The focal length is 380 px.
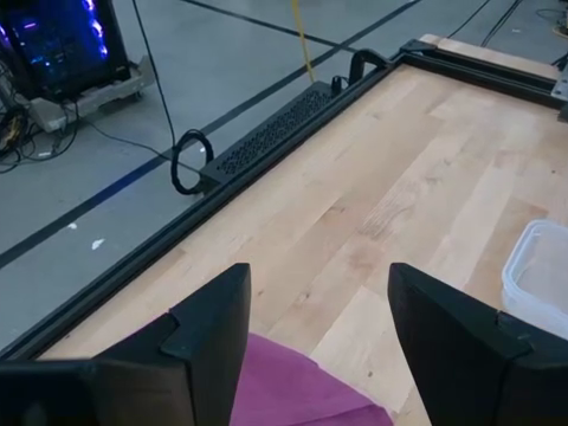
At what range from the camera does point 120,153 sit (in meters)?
2.02

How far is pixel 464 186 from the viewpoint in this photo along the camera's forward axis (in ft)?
1.75

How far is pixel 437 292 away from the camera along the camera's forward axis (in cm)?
8.3

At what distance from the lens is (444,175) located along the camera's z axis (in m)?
0.55

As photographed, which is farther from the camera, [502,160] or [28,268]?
[28,268]

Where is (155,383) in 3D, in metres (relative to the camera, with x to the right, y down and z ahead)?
(-0.016, 0.022, 0.048)

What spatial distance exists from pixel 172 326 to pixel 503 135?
681 mm

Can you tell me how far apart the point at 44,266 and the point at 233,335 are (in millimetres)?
1722

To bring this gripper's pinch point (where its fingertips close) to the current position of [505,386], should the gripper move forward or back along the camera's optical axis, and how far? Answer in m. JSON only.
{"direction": "back", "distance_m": 0.052}

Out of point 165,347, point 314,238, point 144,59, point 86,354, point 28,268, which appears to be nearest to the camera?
point 165,347

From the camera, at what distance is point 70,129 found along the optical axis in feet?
7.11

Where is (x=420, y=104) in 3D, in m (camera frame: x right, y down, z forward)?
(0.245, -0.194, 0.683)

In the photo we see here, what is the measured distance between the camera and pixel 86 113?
208.2 cm

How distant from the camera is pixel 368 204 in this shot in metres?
0.51

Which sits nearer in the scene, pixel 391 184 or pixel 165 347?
pixel 165 347

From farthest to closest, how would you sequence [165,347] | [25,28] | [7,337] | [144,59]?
[144,59] → [25,28] → [7,337] → [165,347]

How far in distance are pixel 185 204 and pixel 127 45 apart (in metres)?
1.50

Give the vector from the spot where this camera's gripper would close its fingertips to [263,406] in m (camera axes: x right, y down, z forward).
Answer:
(-0.028, 0.139, 0.204)

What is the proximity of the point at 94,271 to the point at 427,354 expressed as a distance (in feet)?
5.32

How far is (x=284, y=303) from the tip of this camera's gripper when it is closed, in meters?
0.31

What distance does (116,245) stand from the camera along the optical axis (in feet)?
5.19

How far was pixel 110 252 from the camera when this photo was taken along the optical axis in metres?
1.56

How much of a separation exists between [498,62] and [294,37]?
98.09 inches

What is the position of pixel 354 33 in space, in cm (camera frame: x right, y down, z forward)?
(54.2, -137.8, 293.6)

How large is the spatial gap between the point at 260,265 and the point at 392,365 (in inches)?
6.91

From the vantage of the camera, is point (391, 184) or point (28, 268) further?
point (28, 268)

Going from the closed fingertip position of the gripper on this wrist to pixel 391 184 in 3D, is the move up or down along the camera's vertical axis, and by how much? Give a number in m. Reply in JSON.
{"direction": "up", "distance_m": 0.061}
